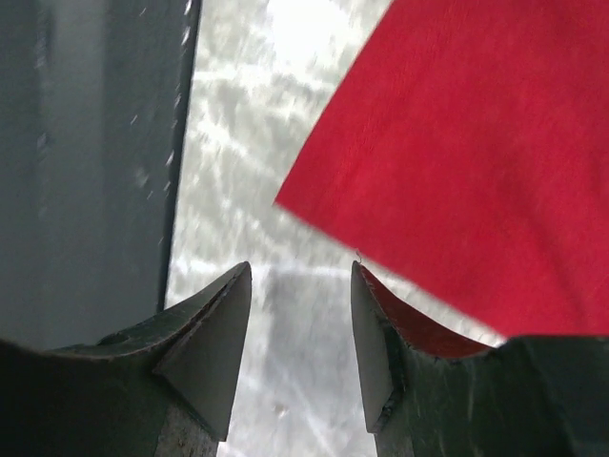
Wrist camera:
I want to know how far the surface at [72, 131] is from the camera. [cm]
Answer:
17.4
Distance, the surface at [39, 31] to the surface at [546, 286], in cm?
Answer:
24.4
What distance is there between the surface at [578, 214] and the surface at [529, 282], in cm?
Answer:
3.4
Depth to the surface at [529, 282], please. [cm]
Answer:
15.9
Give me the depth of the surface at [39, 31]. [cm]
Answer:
16.1
